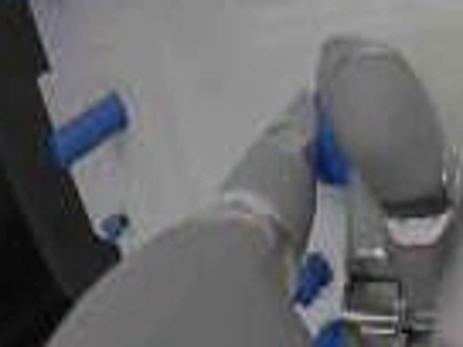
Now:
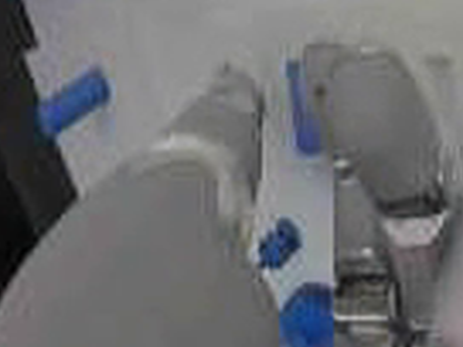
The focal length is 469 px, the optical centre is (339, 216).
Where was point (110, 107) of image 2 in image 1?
[129, 135]
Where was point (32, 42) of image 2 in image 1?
[45, 67]
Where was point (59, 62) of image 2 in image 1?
[75, 88]
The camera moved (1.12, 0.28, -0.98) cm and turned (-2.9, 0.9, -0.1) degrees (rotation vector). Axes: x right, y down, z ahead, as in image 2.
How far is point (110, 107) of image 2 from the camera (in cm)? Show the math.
In image 1: (129, 135)
Lens distortion: too large to triangulate
Estimated depth ≈ 23.3 cm
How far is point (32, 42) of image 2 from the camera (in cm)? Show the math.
In image 1: (45, 67)
Lens distortion: too large to triangulate
Estimated depth ≈ 27.3 cm
